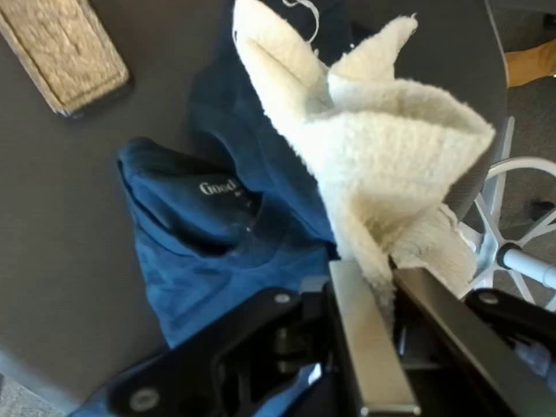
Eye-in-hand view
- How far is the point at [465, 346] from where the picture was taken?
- Approximately 9.2 cm
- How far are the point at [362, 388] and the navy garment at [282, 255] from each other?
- Approximately 16.5 cm
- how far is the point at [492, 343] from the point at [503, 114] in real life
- Approximately 32.2 cm
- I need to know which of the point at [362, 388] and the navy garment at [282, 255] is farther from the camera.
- The navy garment at [282, 255]
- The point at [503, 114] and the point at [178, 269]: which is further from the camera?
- The point at [503, 114]
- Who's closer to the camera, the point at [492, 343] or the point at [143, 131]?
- The point at [492, 343]
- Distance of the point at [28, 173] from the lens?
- Approximately 26.4 cm
